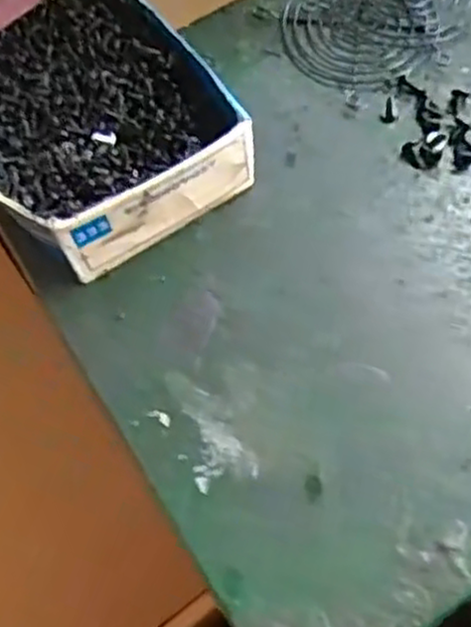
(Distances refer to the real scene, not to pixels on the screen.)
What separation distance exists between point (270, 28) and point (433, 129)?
0.114 metres

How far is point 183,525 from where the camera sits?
1.091 ft

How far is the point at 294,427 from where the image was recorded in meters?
0.343

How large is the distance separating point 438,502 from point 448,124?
0.191 metres

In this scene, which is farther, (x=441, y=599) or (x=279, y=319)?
(x=279, y=319)

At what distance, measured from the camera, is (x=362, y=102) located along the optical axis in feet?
1.321

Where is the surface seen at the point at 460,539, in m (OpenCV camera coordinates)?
(0.092, 0.091, 0.319)

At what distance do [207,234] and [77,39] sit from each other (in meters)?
0.125

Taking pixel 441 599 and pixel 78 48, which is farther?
pixel 78 48

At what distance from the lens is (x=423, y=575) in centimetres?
31.5

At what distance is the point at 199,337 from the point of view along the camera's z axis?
361mm

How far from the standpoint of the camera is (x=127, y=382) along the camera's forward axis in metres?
0.357

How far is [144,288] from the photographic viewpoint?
0.375m

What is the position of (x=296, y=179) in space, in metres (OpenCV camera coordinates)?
(0.031, -0.069, 0.391)

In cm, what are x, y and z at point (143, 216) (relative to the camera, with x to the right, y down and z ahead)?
(-4.2, -4.5, 35.4)

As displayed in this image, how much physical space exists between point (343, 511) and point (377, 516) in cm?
1.4

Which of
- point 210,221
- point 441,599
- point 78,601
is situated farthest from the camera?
point 78,601

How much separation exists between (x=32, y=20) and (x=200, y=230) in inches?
5.70

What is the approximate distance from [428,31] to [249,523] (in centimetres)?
28.1

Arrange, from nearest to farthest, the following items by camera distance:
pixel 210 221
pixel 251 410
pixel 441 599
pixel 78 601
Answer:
pixel 441 599 → pixel 251 410 → pixel 210 221 → pixel 78 601

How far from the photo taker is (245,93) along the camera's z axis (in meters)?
0.409

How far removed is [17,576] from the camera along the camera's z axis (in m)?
0.558

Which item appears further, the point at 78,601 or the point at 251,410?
the point at 78,601
